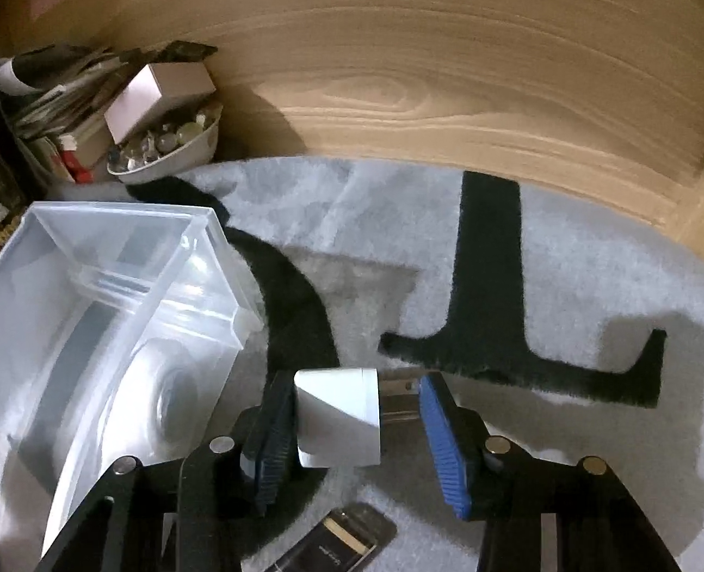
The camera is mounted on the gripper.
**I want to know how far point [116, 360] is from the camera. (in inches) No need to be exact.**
3 inches.

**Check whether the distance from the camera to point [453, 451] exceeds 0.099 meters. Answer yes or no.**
No.

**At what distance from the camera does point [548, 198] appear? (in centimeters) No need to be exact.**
20 centimeters.

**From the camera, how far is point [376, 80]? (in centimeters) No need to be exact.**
22 centimeters.

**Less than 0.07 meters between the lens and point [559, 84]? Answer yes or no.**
No.

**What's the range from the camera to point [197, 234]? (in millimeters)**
103 millimeters.

